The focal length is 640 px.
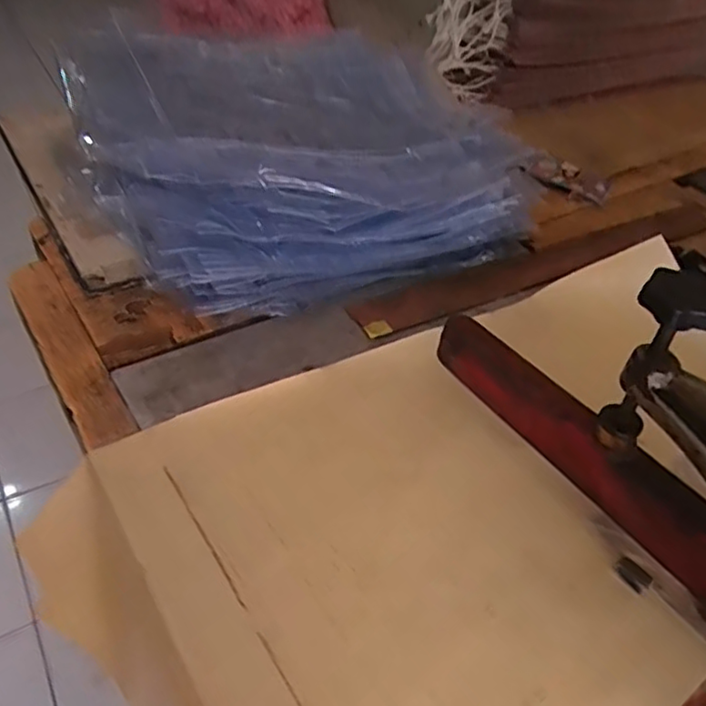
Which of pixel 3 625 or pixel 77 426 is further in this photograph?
pixel 3 625

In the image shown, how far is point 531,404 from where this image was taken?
382 mm

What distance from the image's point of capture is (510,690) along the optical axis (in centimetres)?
30.7

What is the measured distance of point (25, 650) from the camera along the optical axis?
124.8cm

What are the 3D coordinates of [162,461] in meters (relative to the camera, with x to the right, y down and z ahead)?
(-0.115, 0.066, 0.387)

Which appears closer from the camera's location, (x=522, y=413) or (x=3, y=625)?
(x=522, y=413)

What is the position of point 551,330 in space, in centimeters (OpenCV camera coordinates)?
(16.8, -1.9, 53.9)

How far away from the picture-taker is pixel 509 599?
347 mm

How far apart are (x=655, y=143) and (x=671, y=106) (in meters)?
0.163

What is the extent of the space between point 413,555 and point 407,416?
0.101 metres

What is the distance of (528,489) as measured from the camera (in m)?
0.402

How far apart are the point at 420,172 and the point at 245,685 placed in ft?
1.356

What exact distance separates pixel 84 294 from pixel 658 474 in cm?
42.7

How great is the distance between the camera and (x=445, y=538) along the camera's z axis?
37.2 cm

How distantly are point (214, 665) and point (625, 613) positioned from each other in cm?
21.8

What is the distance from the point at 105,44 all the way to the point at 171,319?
35.6 cm

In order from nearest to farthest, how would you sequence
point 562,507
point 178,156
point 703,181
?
1. point 562,507
2. point 178,156
3. point 703,181

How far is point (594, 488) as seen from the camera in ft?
1.157

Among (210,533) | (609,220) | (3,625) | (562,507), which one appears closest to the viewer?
(210,533)

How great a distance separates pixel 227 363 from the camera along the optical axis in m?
0.472

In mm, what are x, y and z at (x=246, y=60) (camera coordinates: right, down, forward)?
(-118, -323, 707)

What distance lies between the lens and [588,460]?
35.4 cm
